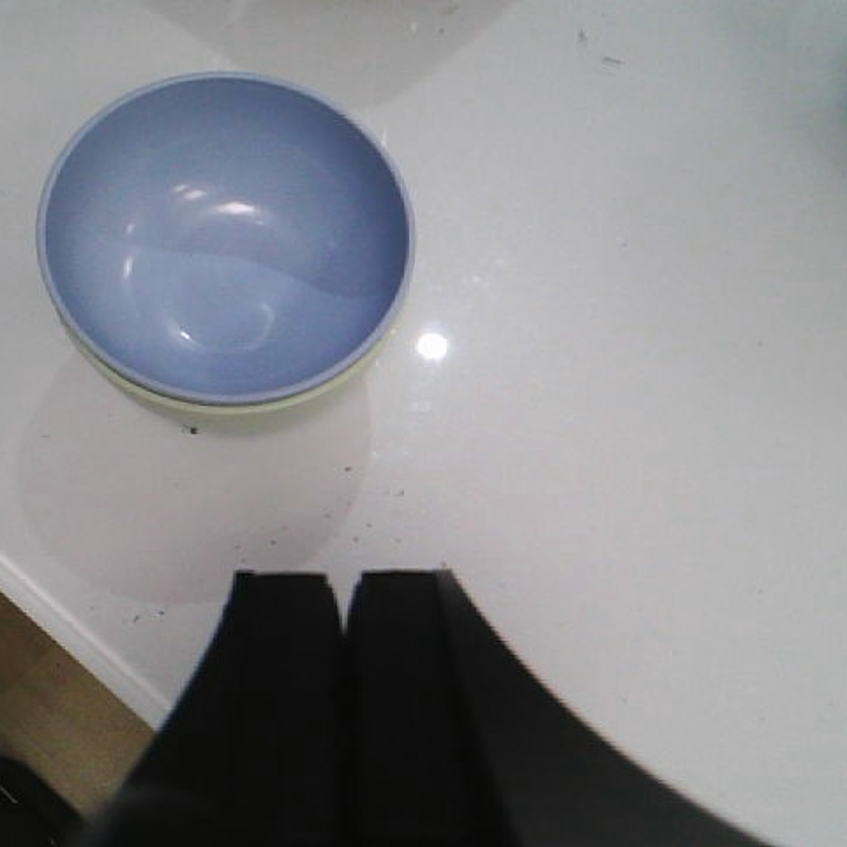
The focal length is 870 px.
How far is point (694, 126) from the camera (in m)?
0.45
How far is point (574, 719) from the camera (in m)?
0.08
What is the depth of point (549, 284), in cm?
40.0
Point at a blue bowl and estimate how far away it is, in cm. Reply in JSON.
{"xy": [224, 221], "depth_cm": 37.1}
